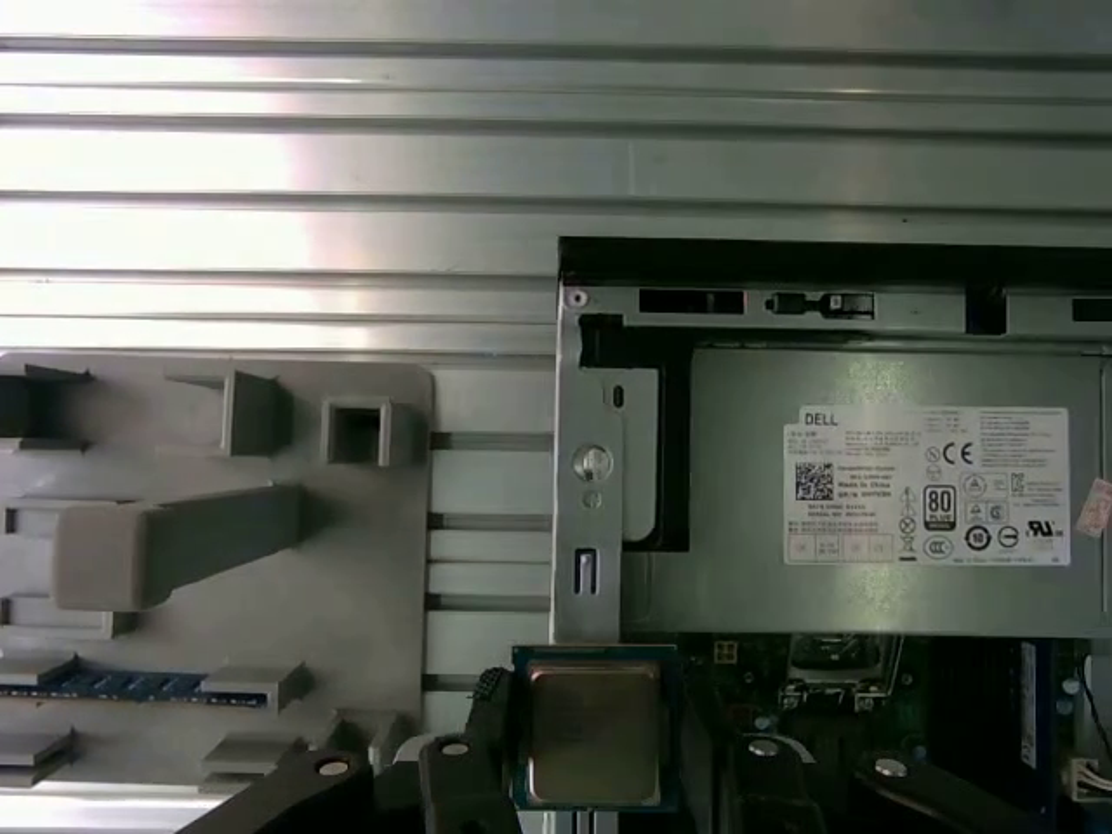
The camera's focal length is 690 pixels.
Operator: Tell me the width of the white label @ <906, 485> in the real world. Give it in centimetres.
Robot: 4.2 centimetres, roughly.
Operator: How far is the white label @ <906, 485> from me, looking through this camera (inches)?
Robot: 7.2 inches, roughly.
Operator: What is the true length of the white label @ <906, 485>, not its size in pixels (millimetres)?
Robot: Approximately 77 millimetres.
